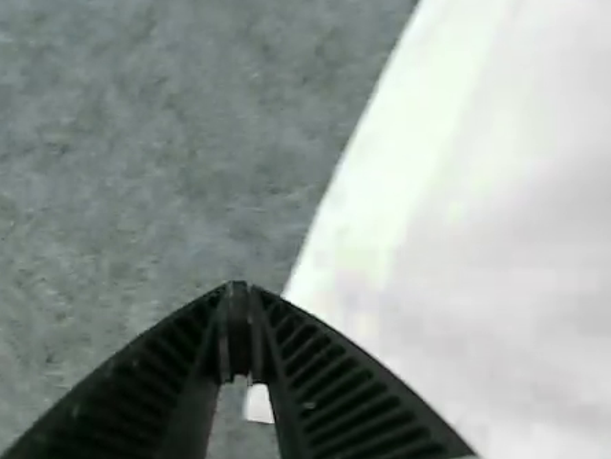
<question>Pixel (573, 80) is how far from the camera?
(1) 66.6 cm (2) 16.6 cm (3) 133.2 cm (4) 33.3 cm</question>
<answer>(2) 16.6 cm</answer>
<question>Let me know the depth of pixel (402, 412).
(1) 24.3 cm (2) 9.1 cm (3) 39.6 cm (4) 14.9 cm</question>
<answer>(2) 9.1 cm</answer>
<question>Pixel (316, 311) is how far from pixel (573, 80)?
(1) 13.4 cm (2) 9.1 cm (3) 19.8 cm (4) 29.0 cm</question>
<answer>(2) 9.1 cm</answer>
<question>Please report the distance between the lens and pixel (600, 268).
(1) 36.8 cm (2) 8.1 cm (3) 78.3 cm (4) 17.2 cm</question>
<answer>(4) 17.2 cm</answer>
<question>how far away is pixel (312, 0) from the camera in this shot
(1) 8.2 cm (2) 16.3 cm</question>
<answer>(2) 16.3 cm</answer>
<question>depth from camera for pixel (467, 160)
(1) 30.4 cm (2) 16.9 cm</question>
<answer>(2) 16.9 cm</answer>
